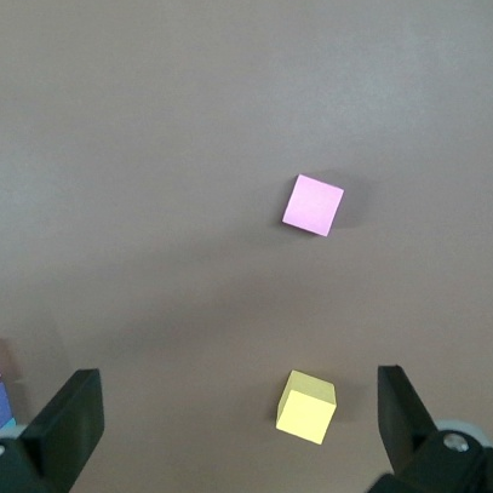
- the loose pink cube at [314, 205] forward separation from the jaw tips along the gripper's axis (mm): 423
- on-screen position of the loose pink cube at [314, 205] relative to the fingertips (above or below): above
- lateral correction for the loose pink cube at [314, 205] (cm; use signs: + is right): +6.7
